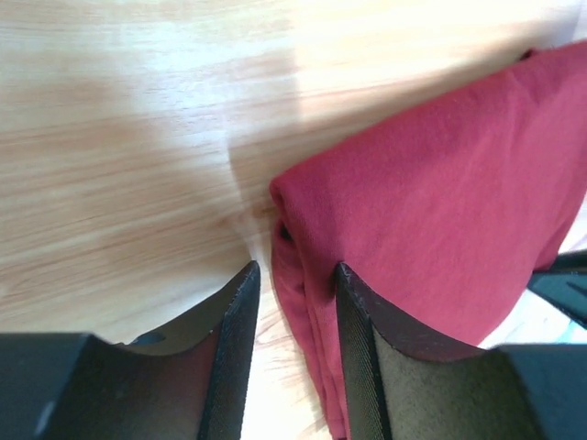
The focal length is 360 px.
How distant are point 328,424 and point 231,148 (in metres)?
0.20

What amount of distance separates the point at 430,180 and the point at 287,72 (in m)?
0.09

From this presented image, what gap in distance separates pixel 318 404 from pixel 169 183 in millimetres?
185

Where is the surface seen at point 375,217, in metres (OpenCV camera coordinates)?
(0.033, -0.002, 0.156)

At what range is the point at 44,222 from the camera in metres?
0.10

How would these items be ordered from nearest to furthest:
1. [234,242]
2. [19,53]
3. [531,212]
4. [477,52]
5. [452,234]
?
[19,53]
[234,242]
[477,52]
[452,234]
[531,212]

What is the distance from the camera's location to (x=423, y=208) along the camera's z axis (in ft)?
0.57

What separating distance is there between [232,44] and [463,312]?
23.5 cm

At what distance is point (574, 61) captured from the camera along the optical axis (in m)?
0.20

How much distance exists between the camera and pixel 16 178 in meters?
0.09

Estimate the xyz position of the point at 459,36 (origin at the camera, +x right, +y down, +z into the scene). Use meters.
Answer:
(0.074, -0.087, 0.164)

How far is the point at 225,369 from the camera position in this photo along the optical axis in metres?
0.08

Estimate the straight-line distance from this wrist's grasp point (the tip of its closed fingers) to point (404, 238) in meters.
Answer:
0.06

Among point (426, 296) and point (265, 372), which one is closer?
point (265, 372)

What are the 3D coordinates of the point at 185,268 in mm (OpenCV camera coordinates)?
(-42, 17, 131)

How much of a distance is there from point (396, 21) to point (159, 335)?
0.459 feet

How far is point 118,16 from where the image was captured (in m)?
0.09

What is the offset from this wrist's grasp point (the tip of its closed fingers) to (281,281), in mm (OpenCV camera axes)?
(-7, 5, 7)

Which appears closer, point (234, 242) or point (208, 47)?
point (208, 47)

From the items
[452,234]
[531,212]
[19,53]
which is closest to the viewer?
[19,53]

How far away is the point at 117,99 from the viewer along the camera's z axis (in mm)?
97

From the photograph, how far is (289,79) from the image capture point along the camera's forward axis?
124mm

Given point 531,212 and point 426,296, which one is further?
point 531,212

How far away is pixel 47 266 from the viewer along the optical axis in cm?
10.3

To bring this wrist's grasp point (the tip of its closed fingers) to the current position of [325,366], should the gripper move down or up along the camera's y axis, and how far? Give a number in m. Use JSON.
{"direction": "down", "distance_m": 0.055}

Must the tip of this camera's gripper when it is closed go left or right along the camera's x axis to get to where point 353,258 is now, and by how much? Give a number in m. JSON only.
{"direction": "right", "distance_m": 0.025}

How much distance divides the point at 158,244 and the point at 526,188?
0.748 ft
